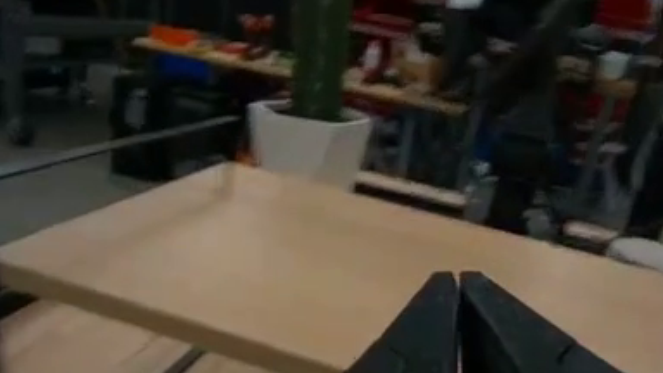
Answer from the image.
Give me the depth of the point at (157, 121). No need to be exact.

3.4 metres

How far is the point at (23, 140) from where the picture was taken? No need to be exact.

3.8 metres

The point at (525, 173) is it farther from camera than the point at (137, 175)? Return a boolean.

false

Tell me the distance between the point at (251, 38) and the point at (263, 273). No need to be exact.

3.8 metres

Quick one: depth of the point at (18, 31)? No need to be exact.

3.8 metres

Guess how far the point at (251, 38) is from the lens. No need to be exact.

3.9 metres

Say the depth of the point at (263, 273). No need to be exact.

0.3 metres

